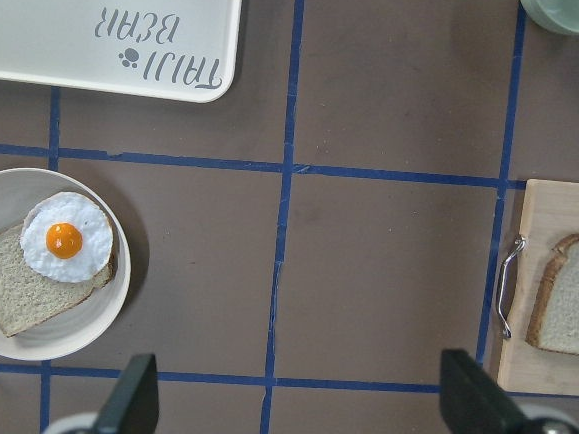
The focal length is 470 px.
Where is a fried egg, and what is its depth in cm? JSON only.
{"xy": [66, 233], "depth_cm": 45.0}
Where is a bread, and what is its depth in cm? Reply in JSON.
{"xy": [22, 298], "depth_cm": 46.7}
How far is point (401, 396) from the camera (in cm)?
51.9
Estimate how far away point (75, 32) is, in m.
0.47
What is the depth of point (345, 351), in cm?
51.1
